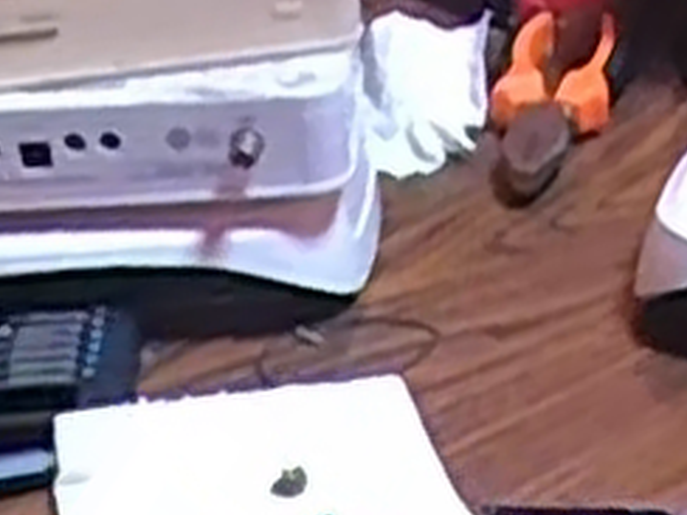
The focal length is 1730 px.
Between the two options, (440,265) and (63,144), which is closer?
(63,144)

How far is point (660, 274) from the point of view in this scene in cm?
52.5

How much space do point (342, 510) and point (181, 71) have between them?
145 mm

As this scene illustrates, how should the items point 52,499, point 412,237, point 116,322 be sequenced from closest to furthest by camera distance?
point 52,499 < point 116,322 < point 412,237

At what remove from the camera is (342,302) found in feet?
1.819

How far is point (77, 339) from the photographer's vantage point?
530 mm

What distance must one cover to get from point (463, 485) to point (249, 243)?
0.336ft

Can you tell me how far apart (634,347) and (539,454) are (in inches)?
2.37

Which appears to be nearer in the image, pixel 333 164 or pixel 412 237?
pixel 333 164

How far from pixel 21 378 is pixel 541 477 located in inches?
6.09

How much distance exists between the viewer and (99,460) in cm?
48.6

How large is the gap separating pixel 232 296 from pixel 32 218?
0.064 metres

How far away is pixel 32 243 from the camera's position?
0.532 metres

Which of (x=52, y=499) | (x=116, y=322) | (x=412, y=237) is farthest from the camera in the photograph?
(x=412, y=237)

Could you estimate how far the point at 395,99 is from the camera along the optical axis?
66.5cm

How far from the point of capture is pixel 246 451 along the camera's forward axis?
490mm

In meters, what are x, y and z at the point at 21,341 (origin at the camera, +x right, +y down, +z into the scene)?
(-0.095, 0.025, 0.532)

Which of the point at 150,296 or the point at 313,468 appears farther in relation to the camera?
the point at 150,296

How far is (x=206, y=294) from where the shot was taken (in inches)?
21.15

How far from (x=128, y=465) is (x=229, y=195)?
0.286 ft

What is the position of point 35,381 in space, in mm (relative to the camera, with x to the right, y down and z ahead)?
(-88, 36, 515)

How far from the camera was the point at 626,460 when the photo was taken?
485 millimetres

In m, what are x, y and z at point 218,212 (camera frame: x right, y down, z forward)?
(-0.037, -0.014, 0.525)
